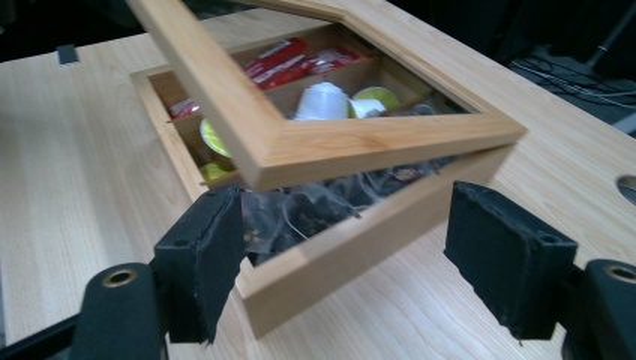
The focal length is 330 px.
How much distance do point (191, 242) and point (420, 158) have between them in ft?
0.479

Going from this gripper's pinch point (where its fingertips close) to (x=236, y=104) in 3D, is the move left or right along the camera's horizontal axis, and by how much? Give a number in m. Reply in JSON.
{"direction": "left", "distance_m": 0.043}

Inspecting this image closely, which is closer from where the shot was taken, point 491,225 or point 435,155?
point 491,225

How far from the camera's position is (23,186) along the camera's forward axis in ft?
0.937

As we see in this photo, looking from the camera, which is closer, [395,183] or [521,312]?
[521,312]

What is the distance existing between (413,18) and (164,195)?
49.2cm

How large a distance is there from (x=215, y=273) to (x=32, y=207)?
0.295 meters

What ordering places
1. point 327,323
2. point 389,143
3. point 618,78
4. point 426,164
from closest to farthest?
point 389,143 < point 327,323 < point 426,164 < point 618,78

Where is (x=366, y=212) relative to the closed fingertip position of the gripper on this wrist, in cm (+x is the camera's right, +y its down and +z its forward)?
(2.1, 1.3, 8.4)

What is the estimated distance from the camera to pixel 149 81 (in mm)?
269

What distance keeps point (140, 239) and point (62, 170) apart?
4.67 inches

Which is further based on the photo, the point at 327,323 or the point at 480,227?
the point at 327,323

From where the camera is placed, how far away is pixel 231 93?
0.472 ft

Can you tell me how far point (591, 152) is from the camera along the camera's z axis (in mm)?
359

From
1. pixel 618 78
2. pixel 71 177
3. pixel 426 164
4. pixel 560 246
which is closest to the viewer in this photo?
pixel 560 246

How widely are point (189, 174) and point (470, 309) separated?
0.218m

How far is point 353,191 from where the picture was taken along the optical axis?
227 mm

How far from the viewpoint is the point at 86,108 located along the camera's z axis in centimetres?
35.6

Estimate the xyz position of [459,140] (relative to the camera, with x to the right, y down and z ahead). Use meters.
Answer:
(0.086, -0.024, 0.196)

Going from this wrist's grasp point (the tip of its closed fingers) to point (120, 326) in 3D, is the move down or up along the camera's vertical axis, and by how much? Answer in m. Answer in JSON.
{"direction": "down", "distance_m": 0.017}

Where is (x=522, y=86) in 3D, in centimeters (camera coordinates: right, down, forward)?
(27.7, -12.7, 43.8)

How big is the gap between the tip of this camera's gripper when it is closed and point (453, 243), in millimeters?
38

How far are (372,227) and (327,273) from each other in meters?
0.042

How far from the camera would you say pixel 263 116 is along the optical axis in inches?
5.70

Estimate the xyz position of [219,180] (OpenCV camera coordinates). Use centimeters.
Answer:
(-6.2, 0.1, 20.7)

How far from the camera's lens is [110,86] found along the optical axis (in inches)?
15.12

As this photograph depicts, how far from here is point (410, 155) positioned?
0.575 feet
